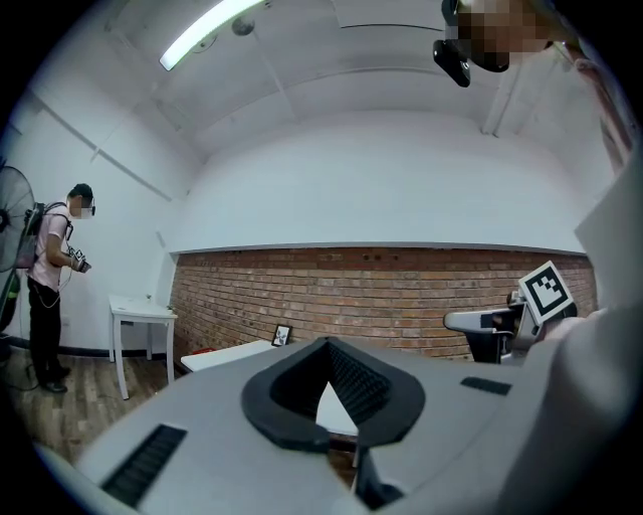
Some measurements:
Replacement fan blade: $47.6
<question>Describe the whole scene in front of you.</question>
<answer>This is a wide, fisheye view of a room with white walls, a band of red-brown brick and a wood-look floor. On the left, a person in a pink top and dark trousers stands near a large fan and a white table, wearing a backpack and holding something in their hands. A black gripper-like part and smooth grey surfaces fill the foreground, and a black-and-white marker is mounted on the right.</answer>
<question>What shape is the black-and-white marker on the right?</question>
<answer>Square</answer>
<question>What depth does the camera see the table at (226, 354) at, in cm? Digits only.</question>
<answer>61.1</answer>
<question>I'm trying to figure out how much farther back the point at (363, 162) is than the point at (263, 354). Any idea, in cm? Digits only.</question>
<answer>93.2</answer>
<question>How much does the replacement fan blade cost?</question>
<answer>The replacement fan blade costs $47.6.</answer>
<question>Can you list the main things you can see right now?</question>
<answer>I can see a person standing by a large fan, white tables, a brick wall section, a ceiling light, a black-and-white square marker and part of a grey robot body.</answer>
